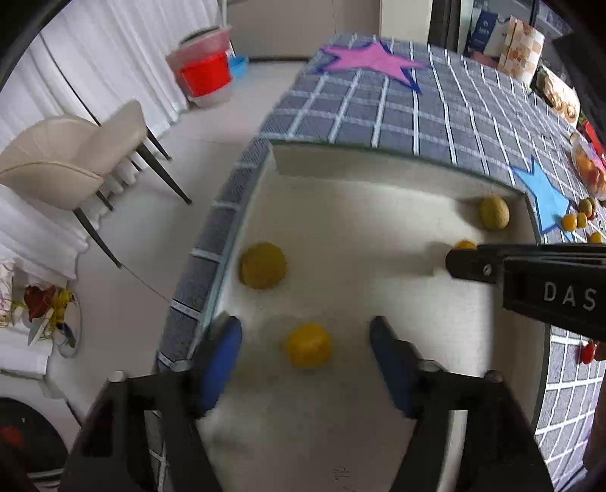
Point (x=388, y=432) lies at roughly 0.104 metres from the camera.
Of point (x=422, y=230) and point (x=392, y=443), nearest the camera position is point (x=392, y=443).
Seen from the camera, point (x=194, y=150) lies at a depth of 1.024 metres.
